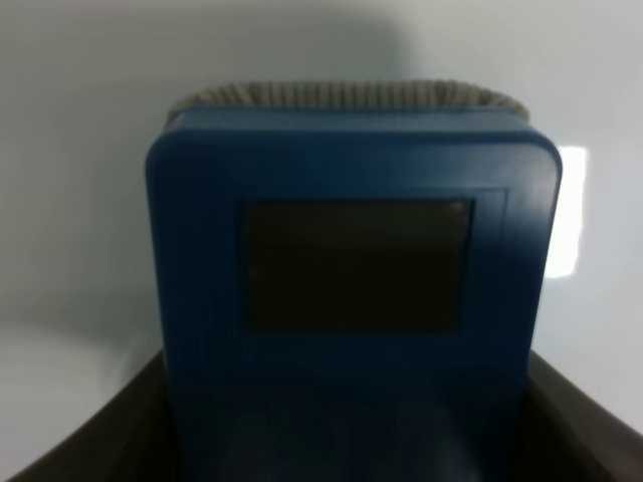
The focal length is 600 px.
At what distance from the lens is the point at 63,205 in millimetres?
114

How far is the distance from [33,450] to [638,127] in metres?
0.137

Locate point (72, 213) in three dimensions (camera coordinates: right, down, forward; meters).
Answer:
(-0.046, -0.006, 0.115)

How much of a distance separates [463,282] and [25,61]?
0.083 metres

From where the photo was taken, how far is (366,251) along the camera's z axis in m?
0.080

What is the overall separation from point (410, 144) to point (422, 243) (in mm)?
14

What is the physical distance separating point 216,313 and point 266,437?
2.2 centimetres

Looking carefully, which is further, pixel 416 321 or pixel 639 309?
pixel 639 309

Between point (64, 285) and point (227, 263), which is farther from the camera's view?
point (64, 285)

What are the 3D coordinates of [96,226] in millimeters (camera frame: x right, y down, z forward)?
(-42, -4, 116)

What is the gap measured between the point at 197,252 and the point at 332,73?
47 millimetres

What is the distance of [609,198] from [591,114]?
0.017 meters

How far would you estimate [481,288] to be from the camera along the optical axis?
0.084m

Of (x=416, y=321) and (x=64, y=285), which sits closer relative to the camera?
(x=416, y=321)

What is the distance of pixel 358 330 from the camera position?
0.086m

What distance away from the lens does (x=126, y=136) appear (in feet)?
0.364

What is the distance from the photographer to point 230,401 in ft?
0.296

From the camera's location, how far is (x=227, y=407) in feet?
0.297

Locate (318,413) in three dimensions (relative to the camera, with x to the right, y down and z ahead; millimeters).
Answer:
(0, 25, 91)

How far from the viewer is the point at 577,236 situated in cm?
12.1

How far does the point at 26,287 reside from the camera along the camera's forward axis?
11.9 centimetres
